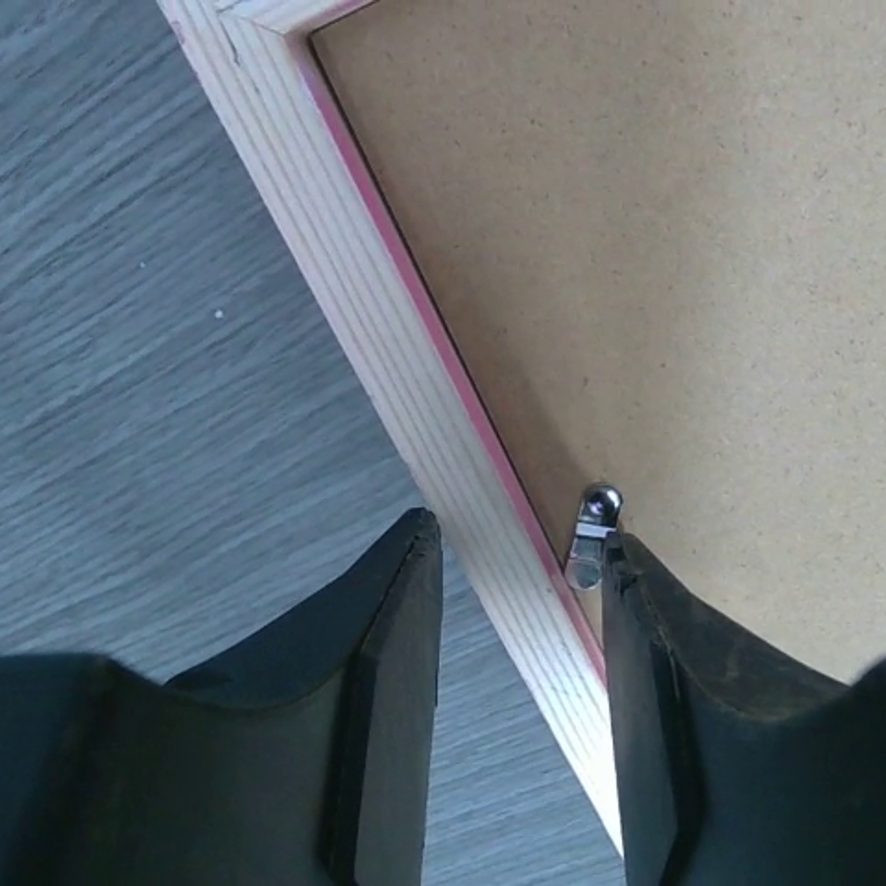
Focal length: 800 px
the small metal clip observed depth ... 155 millimeters
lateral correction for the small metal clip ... Right: 14 millimeters
